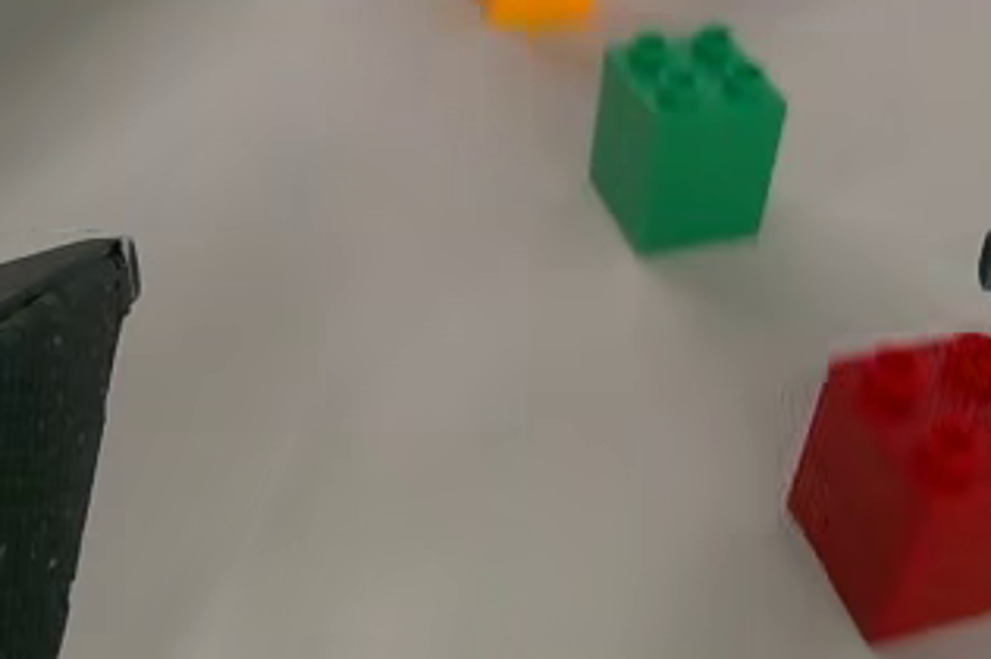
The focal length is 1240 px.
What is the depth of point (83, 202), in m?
0.283
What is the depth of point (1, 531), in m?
0.074
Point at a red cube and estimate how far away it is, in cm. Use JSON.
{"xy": [932, 481], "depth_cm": 18.7}
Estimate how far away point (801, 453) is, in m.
0.219
